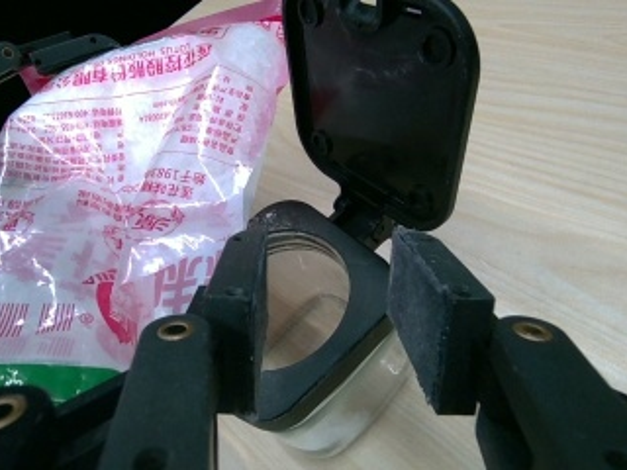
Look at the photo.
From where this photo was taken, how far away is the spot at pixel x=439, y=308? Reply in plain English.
The spot at pixel x=439, y=308 is at a depth of 0.08 m.

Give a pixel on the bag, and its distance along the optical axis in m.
x=114, y=167, 0.17 m

